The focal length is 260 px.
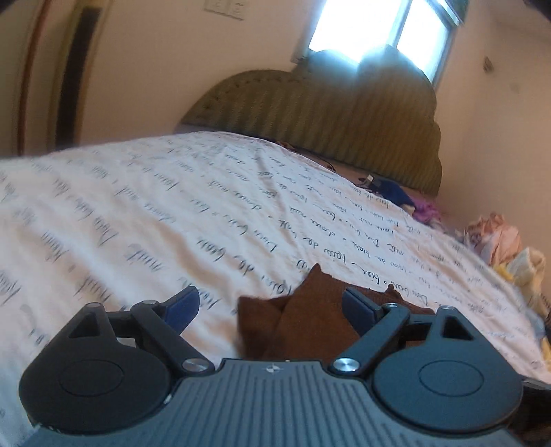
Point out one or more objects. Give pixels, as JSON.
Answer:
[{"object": "bright window", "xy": [382, 31]}]

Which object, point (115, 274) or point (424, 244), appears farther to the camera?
point (424, 244)

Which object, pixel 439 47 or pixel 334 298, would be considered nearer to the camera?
pixel 334 298

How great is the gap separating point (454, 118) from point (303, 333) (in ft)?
7.445

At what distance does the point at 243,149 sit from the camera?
60.1 centimetres

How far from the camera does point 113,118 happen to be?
2.501 feet

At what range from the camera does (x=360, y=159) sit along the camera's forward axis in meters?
1.396

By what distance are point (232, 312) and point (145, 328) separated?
0.143 metres

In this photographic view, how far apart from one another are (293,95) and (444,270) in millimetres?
921

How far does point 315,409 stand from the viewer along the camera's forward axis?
0.150 feet

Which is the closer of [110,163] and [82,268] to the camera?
[82,268]

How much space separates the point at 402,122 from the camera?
136.0 centimetres

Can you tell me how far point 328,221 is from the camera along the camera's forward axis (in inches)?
18.27

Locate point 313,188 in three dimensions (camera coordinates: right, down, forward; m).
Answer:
(0.093, -0.093, 0.559)

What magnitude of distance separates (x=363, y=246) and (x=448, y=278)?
0.806 ft

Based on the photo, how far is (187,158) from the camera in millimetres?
435

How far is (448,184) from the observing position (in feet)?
6.392

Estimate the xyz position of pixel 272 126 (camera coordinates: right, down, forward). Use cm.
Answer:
(0.3, -46.3, 106.8)
